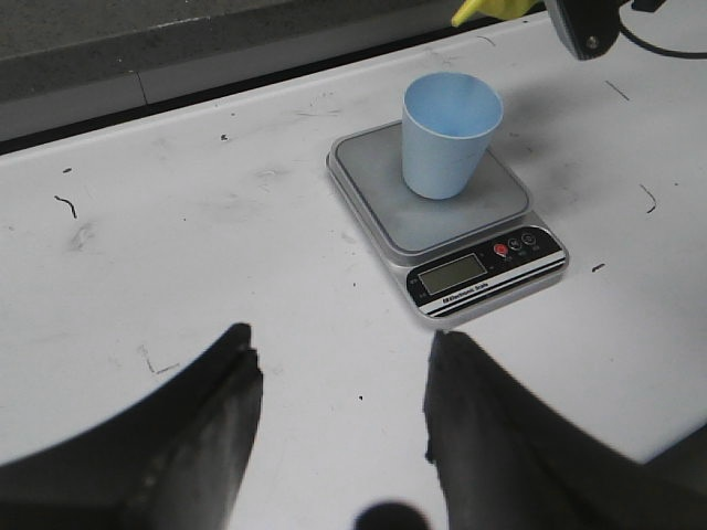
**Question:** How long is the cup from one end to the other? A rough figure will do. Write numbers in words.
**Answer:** ten centimetres

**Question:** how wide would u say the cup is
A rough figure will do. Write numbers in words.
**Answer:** seven centimetres

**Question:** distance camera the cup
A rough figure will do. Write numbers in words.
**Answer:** forty-five centimetres

